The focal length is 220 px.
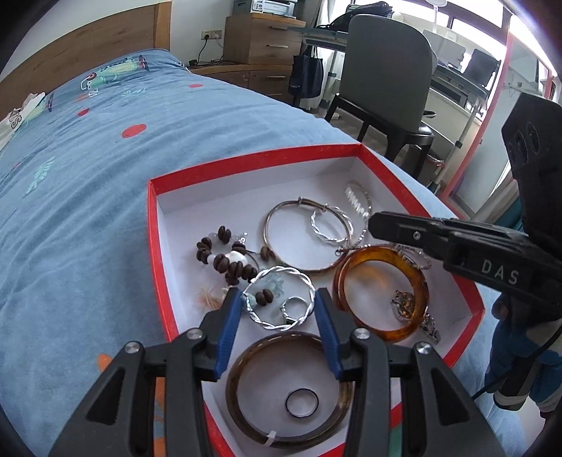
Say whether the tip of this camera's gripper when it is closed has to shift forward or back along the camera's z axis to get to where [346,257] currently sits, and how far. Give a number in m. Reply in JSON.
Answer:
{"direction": "forward", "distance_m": 0.024}

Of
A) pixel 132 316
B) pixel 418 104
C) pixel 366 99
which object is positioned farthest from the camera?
pixel 366 99

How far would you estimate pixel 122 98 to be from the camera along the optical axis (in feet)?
1.272

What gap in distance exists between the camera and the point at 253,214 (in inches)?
6.83

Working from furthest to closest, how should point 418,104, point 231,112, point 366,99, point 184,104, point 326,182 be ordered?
1. point 366,99
2. point 418,104
3. point 184,104
4. point 231,112
5. point 326,182

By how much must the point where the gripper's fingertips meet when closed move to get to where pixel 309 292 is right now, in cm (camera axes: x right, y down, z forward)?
(2.2, 0.3, 1.1)

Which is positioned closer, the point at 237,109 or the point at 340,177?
the point at 340,177

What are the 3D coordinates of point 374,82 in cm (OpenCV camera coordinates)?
(38.1, -61.3, 63.3)

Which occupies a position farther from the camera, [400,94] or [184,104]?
[400,94]

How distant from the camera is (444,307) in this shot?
0.139 m

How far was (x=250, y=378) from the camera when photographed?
0.344 ft

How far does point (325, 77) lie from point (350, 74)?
2.679 ft

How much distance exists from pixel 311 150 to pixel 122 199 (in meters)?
0.187

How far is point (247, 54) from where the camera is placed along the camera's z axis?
1085 millimetres

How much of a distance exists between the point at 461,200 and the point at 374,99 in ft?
3.858

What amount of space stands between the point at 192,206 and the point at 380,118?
2.808 ft

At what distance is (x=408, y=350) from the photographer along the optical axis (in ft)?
0.217

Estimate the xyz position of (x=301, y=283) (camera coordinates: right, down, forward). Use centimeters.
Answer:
(1.6, 3.2, 14.5)

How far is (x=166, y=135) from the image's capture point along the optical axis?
0.786 ft

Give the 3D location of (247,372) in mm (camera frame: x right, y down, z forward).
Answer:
(-18, 79, 107)

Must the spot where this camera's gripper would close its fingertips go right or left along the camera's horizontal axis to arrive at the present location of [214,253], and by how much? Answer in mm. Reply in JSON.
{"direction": "left", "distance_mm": 44}

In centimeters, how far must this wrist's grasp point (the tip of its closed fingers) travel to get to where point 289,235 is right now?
5.2

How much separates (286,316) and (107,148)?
32.4cm

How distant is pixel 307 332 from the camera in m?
0.126

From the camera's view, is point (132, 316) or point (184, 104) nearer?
point (132, 316)

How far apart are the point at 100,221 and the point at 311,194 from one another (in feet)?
0.659

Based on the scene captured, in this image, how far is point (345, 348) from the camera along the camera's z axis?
0.071 m
